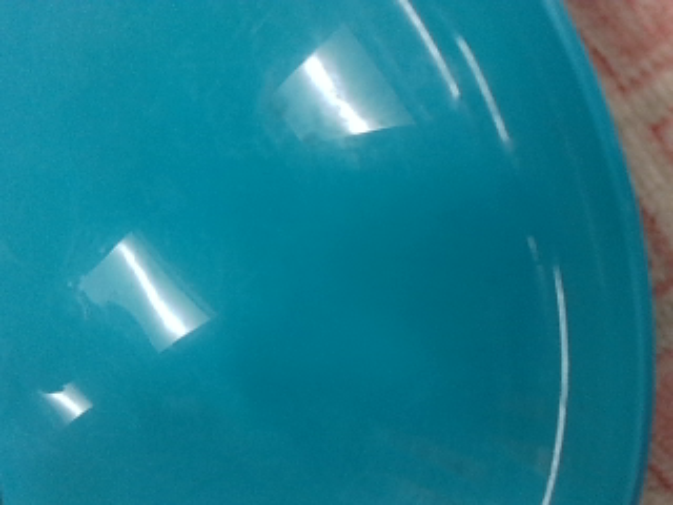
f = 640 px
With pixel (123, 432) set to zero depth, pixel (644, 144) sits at -0.038 metres.
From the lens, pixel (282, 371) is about 0.094 metres away.
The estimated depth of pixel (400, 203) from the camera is 0.080 metres.
